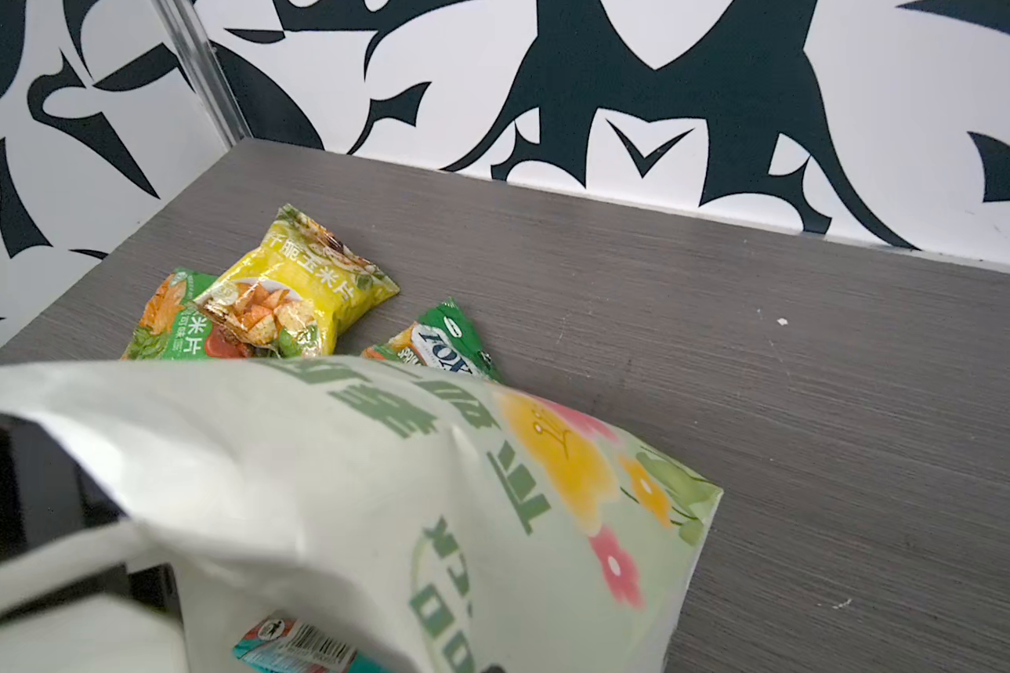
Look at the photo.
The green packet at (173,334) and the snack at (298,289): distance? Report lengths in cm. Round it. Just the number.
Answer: 13
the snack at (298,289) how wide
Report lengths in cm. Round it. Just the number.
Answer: 11
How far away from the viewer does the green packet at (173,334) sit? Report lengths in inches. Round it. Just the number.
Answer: 19
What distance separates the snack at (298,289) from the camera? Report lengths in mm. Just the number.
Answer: 442
